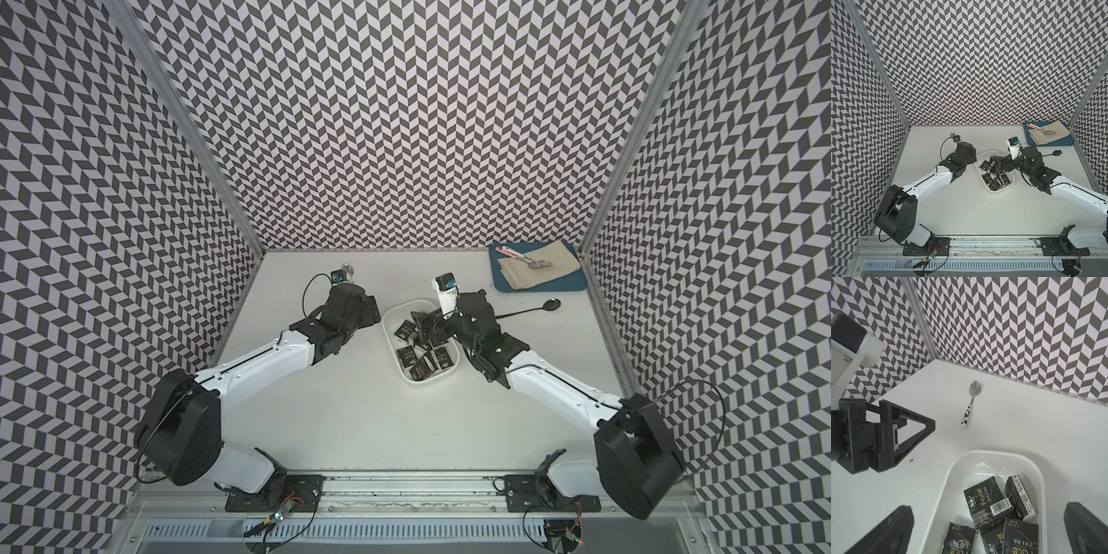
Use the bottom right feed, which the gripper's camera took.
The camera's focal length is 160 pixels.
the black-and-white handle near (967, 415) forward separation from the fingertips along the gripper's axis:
13 inches.
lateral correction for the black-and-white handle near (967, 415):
Left.
